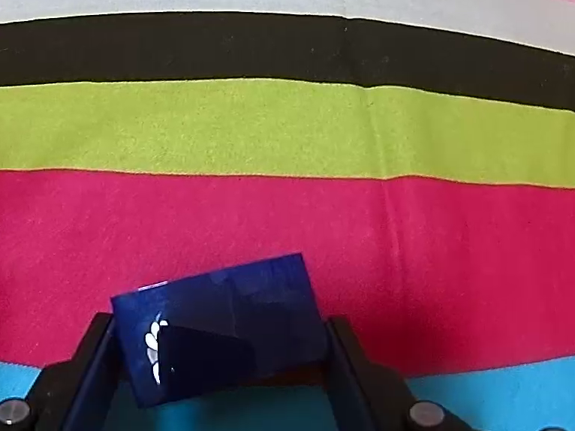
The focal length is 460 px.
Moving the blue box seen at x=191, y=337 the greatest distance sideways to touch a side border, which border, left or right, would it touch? Right.
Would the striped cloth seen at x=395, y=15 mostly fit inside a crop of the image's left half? No.
